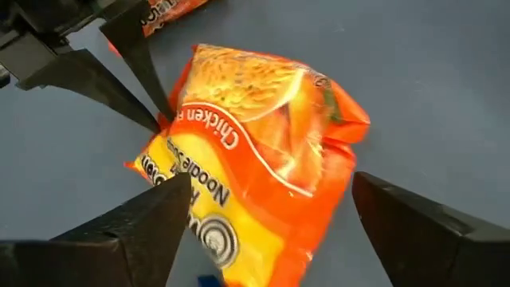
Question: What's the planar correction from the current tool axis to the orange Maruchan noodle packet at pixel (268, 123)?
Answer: Left: 0.4cm; up: 2.2cm

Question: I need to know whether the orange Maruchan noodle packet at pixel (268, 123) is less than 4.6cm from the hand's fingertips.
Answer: Yes

